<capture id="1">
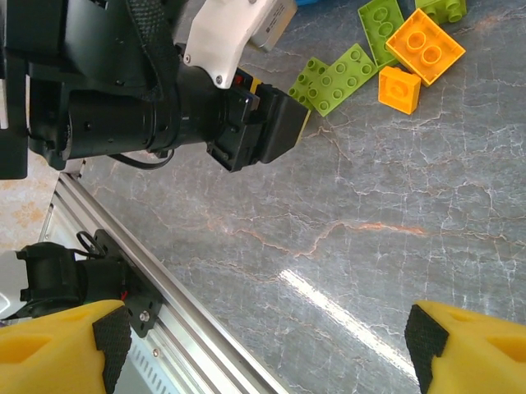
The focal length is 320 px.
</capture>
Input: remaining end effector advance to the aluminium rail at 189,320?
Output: About 22.3 cm along the axis.
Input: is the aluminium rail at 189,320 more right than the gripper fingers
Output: Nope
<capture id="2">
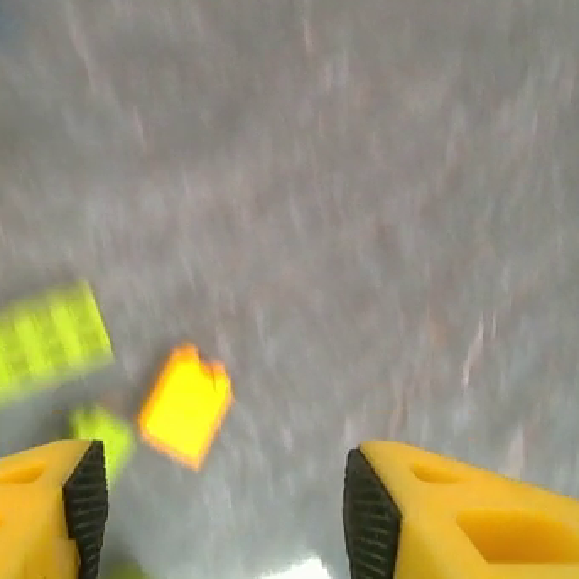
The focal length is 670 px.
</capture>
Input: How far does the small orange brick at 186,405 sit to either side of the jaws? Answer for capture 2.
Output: Roughly 1.8 cm to the left.
